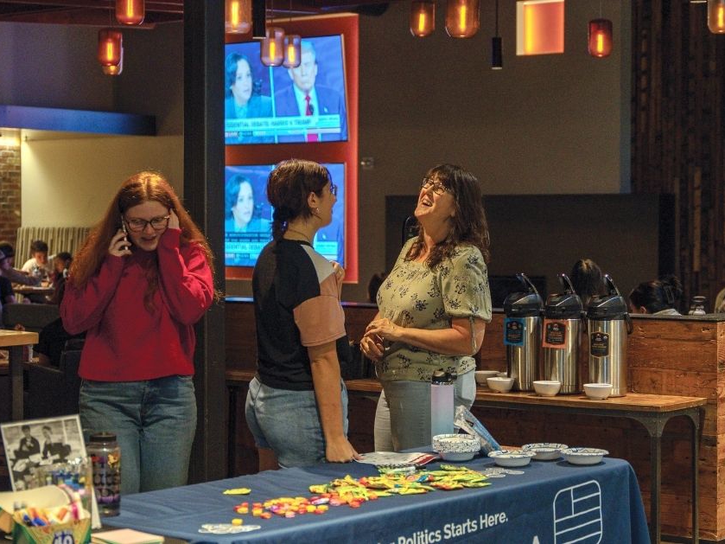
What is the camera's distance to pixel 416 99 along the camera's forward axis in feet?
65.7

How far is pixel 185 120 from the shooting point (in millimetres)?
7756

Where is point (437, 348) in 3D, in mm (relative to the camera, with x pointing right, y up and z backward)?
(235, -238, -6524)

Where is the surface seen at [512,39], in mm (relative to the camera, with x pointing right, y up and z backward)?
(1368, 2114, -18961)

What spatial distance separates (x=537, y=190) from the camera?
61.3 ft

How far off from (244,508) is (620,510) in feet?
5.34

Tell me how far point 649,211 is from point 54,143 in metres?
11.9

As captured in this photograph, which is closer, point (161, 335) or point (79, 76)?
point (161, 335)

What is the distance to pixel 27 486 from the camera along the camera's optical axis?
4216 mm

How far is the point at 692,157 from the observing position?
17.8 meters

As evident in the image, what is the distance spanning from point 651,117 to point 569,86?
2.59 ft

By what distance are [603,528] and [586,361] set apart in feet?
10.3

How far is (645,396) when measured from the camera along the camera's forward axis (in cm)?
872

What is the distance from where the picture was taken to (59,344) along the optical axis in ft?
35.9

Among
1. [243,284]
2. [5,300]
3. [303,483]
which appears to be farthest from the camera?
[243,284]

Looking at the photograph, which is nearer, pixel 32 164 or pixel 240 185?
pixel 240 185

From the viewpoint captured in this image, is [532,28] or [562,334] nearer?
[562,334]

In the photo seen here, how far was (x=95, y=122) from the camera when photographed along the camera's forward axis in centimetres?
2461

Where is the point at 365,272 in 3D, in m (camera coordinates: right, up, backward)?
(0.03, -0.01, -20.45)

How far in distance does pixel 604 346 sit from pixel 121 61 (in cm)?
887

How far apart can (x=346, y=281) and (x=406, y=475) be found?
50.1ft

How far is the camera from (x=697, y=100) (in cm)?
1787

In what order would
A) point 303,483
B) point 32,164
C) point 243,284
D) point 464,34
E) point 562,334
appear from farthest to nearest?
point 32,164
point 243,284
point 464,34
point 562,334
point 303,483
